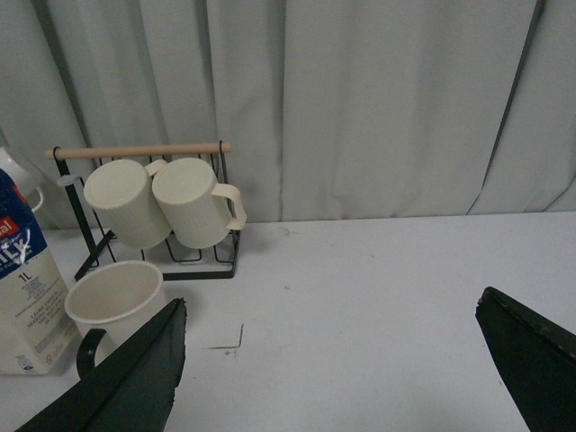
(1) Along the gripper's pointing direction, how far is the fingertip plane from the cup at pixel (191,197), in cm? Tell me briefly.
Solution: Approximately 29.4 cm.
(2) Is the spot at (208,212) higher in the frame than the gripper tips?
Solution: Yes.
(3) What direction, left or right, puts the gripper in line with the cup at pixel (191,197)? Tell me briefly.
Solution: Pretty sure it's left.
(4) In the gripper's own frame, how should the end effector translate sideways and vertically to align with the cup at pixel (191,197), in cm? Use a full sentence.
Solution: The gripper should go 12.1 cm to the left and 11.4 cm down.
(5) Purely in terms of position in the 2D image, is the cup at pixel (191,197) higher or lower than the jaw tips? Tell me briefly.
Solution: The cup at pixel (191,197) is higher in the 2D image.
